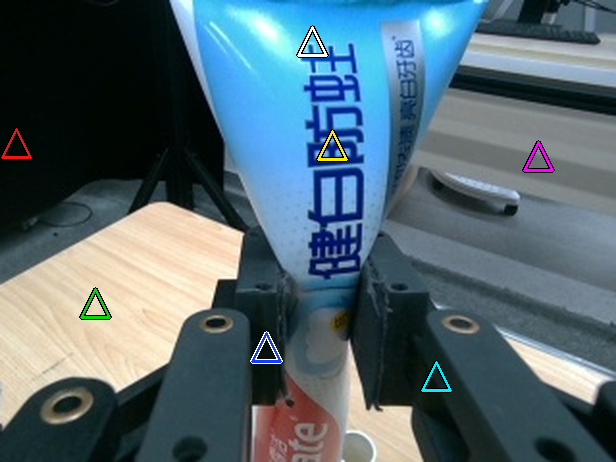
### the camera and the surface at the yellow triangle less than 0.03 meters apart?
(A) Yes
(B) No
(B) No

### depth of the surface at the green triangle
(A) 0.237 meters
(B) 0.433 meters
(B) 0.433 meters

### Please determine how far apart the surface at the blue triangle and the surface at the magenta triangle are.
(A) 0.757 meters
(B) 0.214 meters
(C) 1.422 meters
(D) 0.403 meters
(C) 1.422 meters

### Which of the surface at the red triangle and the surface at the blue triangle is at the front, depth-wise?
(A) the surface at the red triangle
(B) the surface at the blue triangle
(B) the surface at the blue triangle

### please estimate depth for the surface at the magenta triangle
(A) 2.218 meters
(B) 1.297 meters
(B) 1.297 meters

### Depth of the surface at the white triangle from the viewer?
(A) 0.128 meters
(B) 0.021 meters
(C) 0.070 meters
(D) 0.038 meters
(C) 0.070 meters

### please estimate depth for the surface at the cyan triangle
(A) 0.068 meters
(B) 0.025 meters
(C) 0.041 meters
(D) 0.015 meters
(A) 0.068 meters

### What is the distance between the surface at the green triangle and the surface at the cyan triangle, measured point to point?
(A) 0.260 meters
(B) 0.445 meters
(B) 0.445 meters

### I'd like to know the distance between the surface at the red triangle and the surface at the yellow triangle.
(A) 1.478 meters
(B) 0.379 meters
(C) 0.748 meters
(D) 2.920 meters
(A) 1.478 meters

